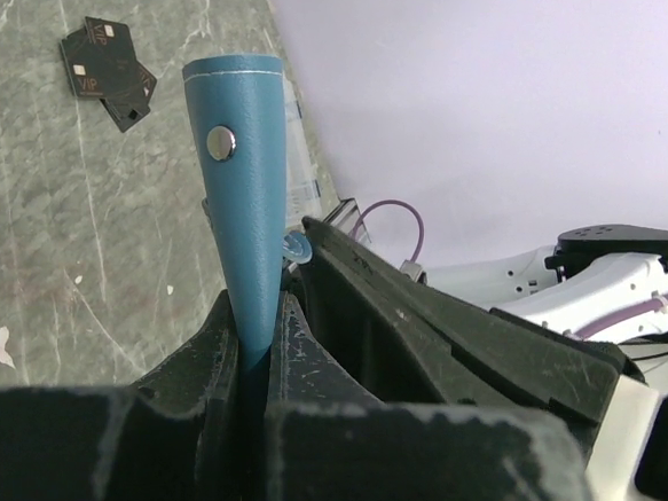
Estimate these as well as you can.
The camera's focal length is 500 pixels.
Q1. Guess how far point column 633, row 461 is from the lens.
A1. 19 cm

Q2. Point column 228, row 159 — depth?
A2. 9 cm

Q3. Find the distance between point column 610, row 4 and the camera.
A3. 66 cm

Q4. Tell me the distance between the camera and point column 71, row 23.
A4. 44 cm

Q5. distance point column 610, row 4 and point column 71, row 23
A5. 64 cm

Q6. Identify the one closer to the camera: point column 497, row 341 or point column 49, row 272.
A6. point column 497, row 341

